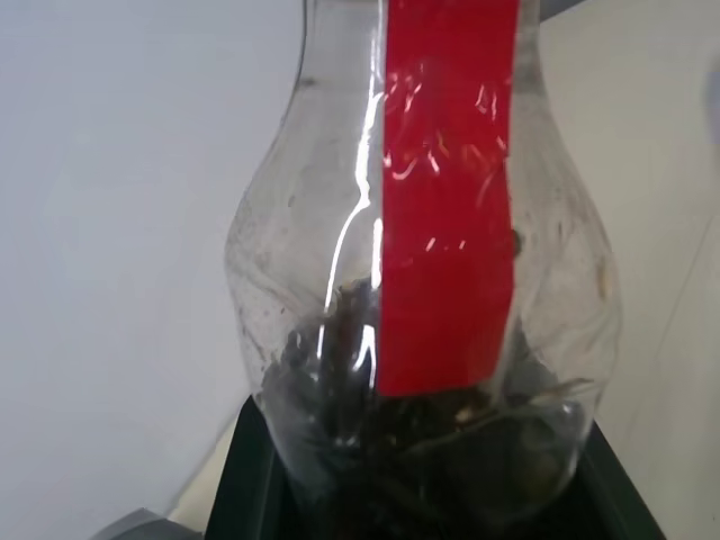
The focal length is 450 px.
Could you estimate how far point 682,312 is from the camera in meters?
0.248

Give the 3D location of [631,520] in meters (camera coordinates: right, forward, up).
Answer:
(0.038, 0.061, -0.034)

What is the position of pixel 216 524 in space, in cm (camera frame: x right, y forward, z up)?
(-2.0, 6.0, -3.5)

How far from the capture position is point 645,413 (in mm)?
225

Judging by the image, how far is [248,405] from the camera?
7.0 centimetres

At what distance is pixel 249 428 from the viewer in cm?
7.2

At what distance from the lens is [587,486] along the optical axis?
0.067 metres

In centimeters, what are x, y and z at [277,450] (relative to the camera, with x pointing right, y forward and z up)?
(-1.2, 6.6, -2.6)

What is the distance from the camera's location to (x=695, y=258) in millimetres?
264

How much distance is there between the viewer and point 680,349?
23.5 centimetres

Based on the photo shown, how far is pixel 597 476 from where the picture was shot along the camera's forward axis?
0.068 metres

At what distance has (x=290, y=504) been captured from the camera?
0.214ft
